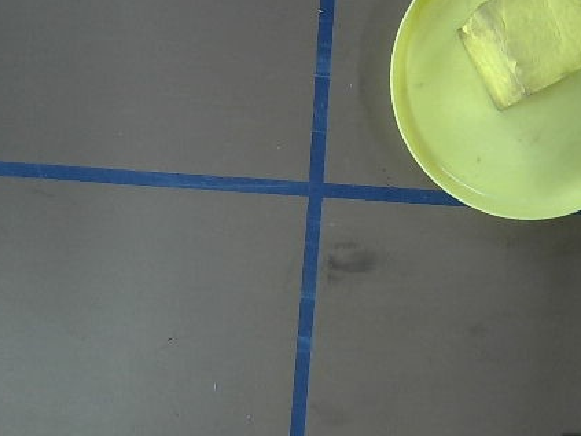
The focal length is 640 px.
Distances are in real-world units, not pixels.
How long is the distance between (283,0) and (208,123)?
0.315ft

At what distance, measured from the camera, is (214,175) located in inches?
17.04

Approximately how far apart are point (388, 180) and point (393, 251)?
48 millimetres

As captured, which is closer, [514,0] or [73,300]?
[514,0]

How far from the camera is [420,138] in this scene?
42.0cm

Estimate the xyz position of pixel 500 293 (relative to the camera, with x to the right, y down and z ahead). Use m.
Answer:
(0.144, 0.052, 0.431)

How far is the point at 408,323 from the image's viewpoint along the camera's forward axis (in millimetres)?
435

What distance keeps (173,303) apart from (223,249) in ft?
0.165

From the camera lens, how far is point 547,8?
0.391 m

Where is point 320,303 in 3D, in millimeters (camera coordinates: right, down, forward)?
(21, 58, 436)

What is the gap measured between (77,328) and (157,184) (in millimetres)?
113

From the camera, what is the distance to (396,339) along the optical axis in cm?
43.5

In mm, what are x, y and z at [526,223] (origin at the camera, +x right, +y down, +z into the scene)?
(161, 4, 428)

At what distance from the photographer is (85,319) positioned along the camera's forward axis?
0.441 metres

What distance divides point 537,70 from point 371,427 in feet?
0.859

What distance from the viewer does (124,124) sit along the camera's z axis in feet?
1.420

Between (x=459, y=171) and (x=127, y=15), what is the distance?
0.805 feet

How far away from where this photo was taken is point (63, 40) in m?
0.431

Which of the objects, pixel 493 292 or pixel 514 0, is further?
pixel 493 292

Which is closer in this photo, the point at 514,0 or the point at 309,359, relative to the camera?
the point at 514,0

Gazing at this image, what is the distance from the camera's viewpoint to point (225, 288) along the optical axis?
437 mm
